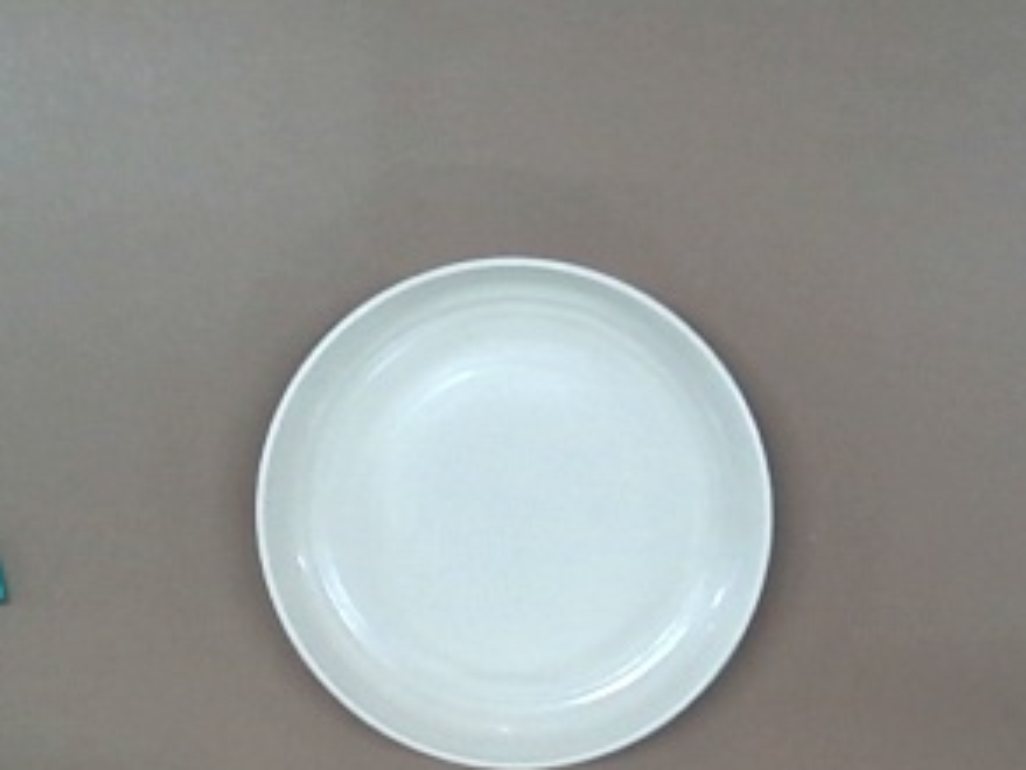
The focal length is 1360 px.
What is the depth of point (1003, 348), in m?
0.527
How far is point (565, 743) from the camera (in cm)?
55.0
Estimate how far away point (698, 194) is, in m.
0.520
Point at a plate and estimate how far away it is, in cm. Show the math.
Position in the image: (513, 516)
Edges: (257, 514), (768, 514)
Apparent size = 768 - 257 = 511 px
Real size ≈ 19.9 cm
Depth = focal length * real size / apparent size = 1360 * 19.9 / 511 = 53.0 cm
